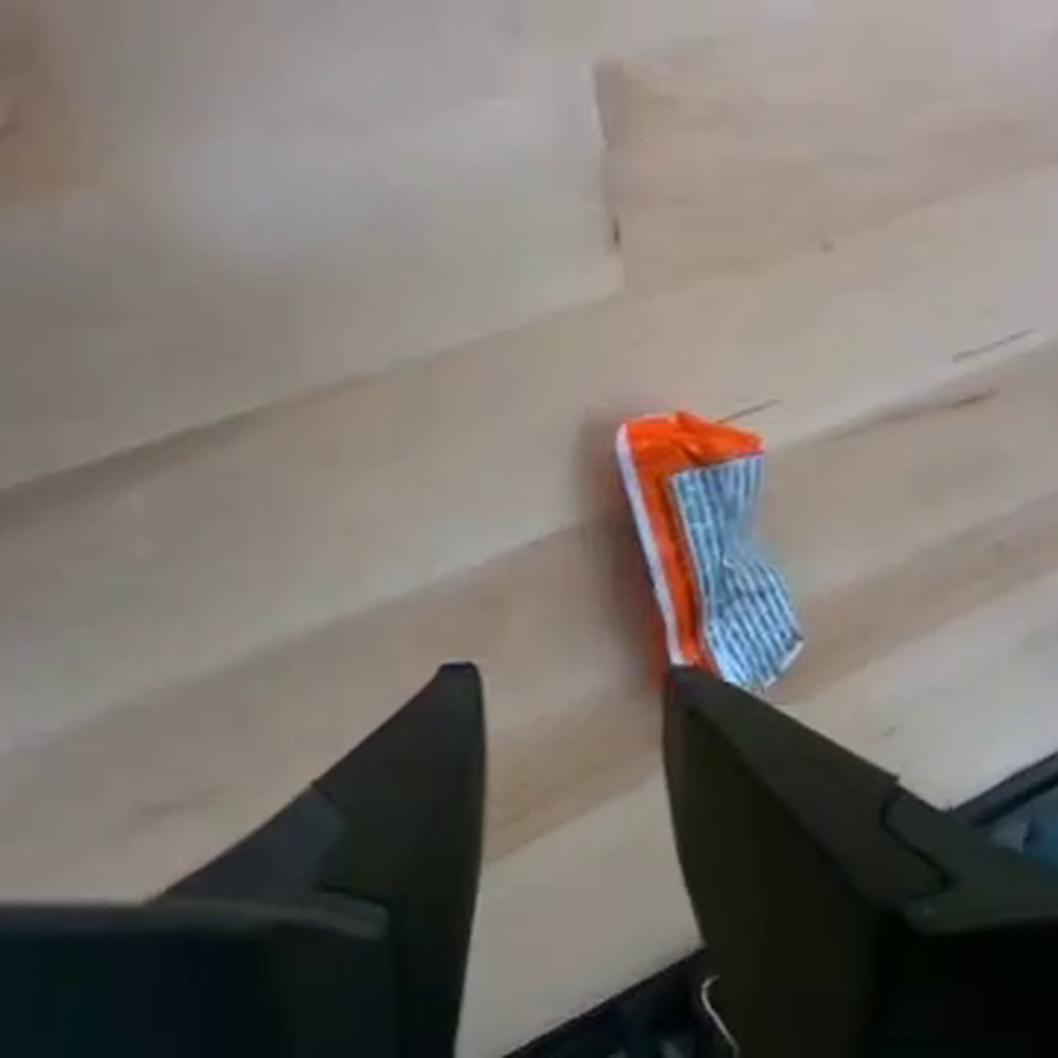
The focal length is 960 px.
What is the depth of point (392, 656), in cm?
20.3
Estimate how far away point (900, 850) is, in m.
0.06
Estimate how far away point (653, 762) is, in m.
0.24
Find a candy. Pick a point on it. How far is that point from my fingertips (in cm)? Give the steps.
Where the fingertips would meet: at (578, 704), depth ≈ 11.0 cm
Candy: at (712, 553), depth ≈ 20.3 cm
Forward = object depth - fingertip depth = 20.3 - 11.0 = 9.3 cm
Right of the fingertips ≈ 3.7 cm
Down from the fingertips ≈ -1.6 cm
Distance = √(forward² + right² + down²) = √(9.3² + 3.7² + (-1.6)²) = 10.1 cm
